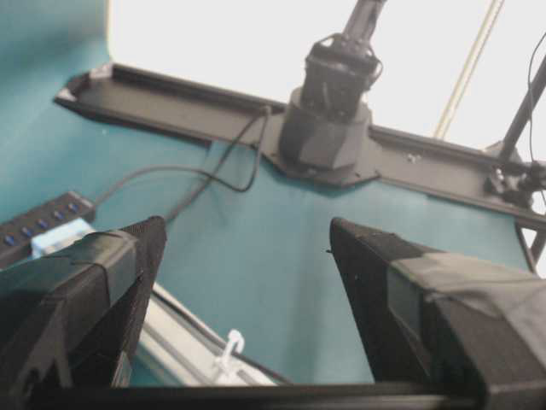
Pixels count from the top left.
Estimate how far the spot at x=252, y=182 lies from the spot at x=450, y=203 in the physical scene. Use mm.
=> Approx. 290 millimetres.
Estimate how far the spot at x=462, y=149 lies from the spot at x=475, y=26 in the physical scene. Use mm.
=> Approx. 379 millimetres.
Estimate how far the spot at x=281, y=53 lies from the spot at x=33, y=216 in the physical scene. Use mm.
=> Approx. 720 millimetres.
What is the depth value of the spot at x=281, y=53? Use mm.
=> Approx. 1155 millimetres.
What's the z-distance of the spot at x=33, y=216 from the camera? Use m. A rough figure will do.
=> Approx. 0.58 metres.
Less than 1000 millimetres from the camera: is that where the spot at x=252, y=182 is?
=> Yes.
